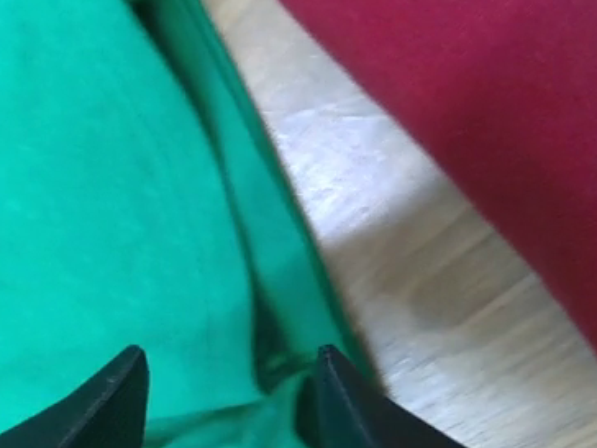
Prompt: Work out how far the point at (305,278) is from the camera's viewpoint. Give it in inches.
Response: 6.7 in

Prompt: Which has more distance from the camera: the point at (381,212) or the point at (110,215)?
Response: the point at (110,215)

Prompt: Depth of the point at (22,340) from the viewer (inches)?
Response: 8.4 in

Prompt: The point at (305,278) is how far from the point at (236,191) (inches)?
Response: 1.2 in

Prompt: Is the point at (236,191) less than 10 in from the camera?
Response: yes

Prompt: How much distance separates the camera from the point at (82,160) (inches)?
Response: 7.4 in

